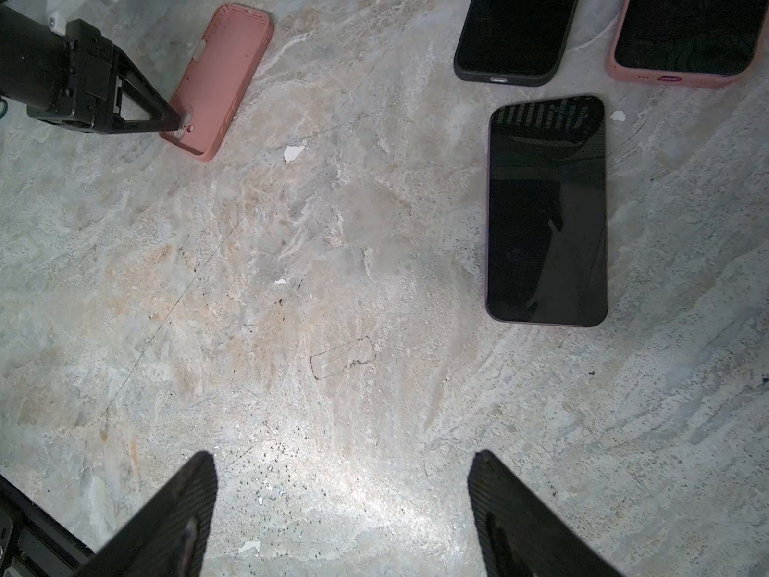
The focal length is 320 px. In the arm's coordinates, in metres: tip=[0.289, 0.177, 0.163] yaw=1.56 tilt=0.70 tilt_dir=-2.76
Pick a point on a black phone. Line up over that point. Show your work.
Black phone: pixel (690, 37)
Spot straight below the gripper: (402, 393)
Gap right in the image ≈ 0.193 m
Gap up in the image ≈ 0.213 m
Image right, in the arm's axes = (cos(yaw), sin(yaw)) = (cos(1.56), sin(1.56)) = (0.011, 1.000)
Image up, in the arm's axes = (-sin(yaw), cos(yaw)) = (-1.000, 0.011)
Move = gap right · image right + gap up · image up = 0.193 · (0.011, 1.000) + 0.213 · (-1.000, 0.011) = (-0.211, 0.195) m
Target = tip + move = (0.289, 0.177) + (-0.211, 0.195) = (0.078, 0.372) m
Length of the move = √((-0.211)² + 0.195²) = 0.287 m
Lined up already (within 0.02 m)? 0.287 ≥ 0.02, so no
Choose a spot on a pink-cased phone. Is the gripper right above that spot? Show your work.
Pink-cased phone: pixel (630, 75)
Spot straight below the gripper: (402, 393)
Gap right in the image ≈ 0.161 m
Gap up in the image ≈ 0.200 m
Image right, in the arm's axes = (cos(yaw), sin(yaw)) = (cos(1.56), sin(1.56)) = (0.011, 1.000)
Image up, in the arm's axes = (-sin(yaw), cos(yaw)) = (-1.000, 0.011)
Move = gap right · image right + gap up · image up = 0.161 · (0.011, 1.000) + 0.200 · (-1.000, 0.011) = (-0.198, 0.163) m
Target = tip + move = (0.289, 0.177) + (-0.198, 0.163) = (0.091, 0.340) m
Length of the move = √((-0.198)² + 0.163²) = 0.256 m
Lined up (within 0.02 m)? 0.256 ≥ 0.02, so no
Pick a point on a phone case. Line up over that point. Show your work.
Phone case: pixel (207, 99)
Spot straight below the gripper: (402, 393)
Gap right in the image ≈ -0.189 m
Gap up in the image ≈ 0.270 m
Image right, in the arm's axes = (cos(yaw), sin(yaw)) = (cos(1.56), sin(1.56)) = (0.011, 1.000)
Image up, in the arm's axes = (-sin(yaw), cos(yaw)) = (-1.000, 0.011)
Move = gap right · image right + gap up · image up = -0.189 · (0.011, 1.000) + 0.270 · (-1.000, 0.011) = (-0.272, -0.186) m
Target = tip + move = (0.289, 0.177) + (-0.272, -0.186) = (0.017, -0.009) m
Length of the move = √((-0.272)² + (-0.186)²) = 0.330 m
Lined up already (within 0.02 m)? 0.330 ≥ 0.02, so no
